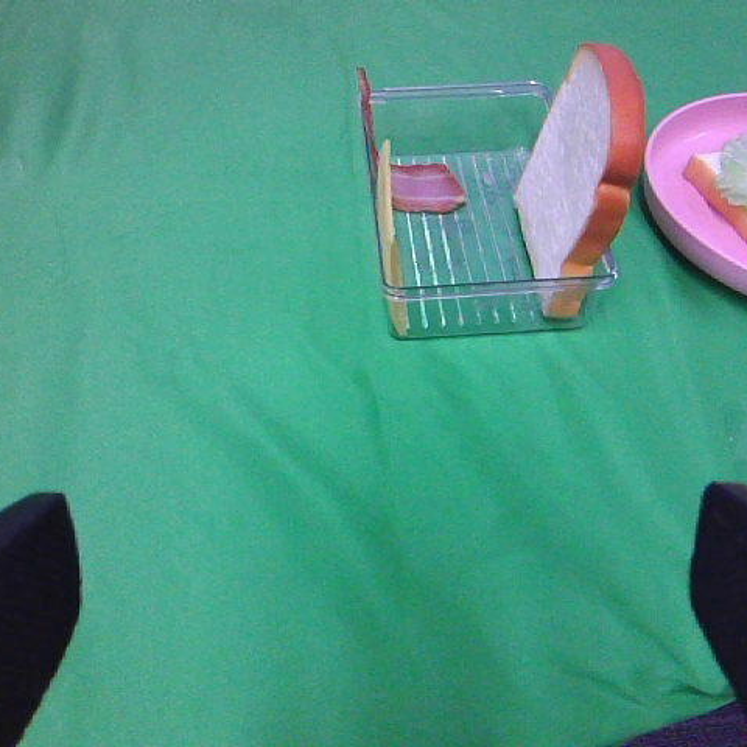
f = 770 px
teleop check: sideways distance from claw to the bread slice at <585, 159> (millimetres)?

Maybe 112mm right.

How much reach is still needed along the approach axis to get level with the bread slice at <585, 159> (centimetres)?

31.7cm or so.

